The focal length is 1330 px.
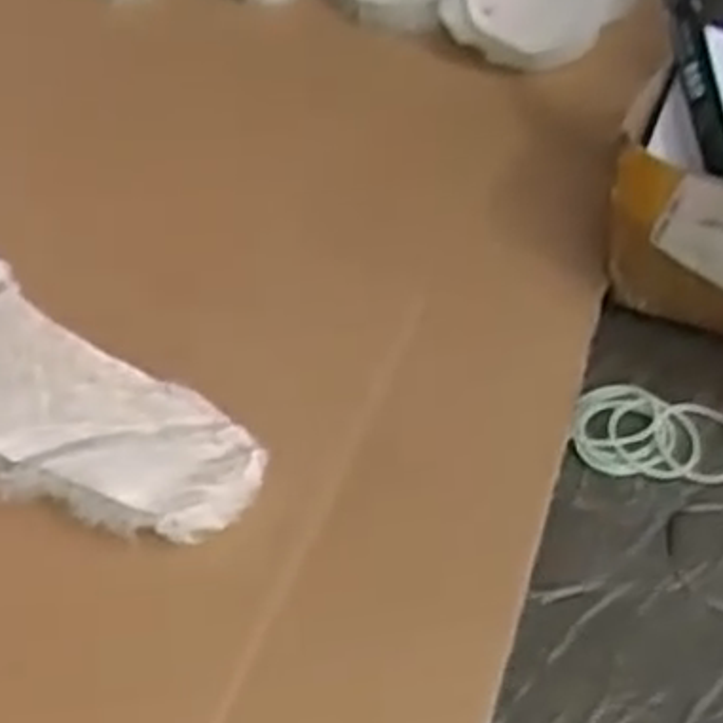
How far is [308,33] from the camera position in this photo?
2.657ft

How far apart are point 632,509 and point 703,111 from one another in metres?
0.184

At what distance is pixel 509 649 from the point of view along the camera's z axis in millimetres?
490

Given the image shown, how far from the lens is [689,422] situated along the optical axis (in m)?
0.574

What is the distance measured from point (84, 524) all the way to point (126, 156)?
385mm

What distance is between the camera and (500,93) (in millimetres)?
748

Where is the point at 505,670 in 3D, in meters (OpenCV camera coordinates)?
(0.053, 0.114, 0.482)

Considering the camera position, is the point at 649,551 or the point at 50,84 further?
the point at 50,84

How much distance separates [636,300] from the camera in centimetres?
62.2

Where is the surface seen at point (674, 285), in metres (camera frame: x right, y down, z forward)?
(0.142, -0.034, 0.606)

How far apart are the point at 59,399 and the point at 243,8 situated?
1.099 ft

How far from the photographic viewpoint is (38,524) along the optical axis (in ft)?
1.733

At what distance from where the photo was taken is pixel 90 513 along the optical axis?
0.524 m

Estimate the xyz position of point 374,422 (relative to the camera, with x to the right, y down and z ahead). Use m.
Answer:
(0.006, 0.026, 0.570)

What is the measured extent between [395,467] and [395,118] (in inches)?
12.29

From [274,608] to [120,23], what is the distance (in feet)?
1.451

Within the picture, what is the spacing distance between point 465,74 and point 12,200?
0.305m

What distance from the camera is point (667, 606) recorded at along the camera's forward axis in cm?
50.2

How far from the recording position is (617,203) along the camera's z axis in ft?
1.981
